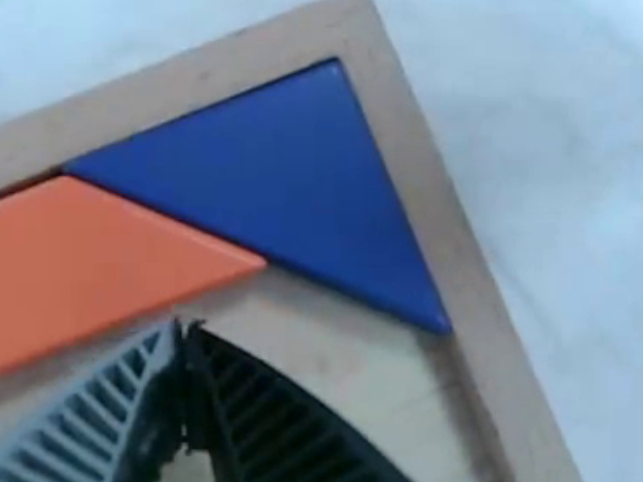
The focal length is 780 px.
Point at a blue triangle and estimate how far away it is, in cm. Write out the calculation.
Position in the image: (282, 182)
Edges: (255, 251), (338, 61)
Size in the image = √((338 - 255)² + (251 - 61)²) = 207 px
Physical size ≈ 3.4 cm
Distance = focal length · physical size / size in the image = 780 · 3.4 / 207 = 12.8 cm
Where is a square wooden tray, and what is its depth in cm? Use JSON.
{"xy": [490, 363], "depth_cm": 12.7}
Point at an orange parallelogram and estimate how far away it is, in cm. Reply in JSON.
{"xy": [14, 273], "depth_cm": 11.8}
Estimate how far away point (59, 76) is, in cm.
13.2
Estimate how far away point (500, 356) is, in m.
0.127
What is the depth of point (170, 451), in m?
0.113
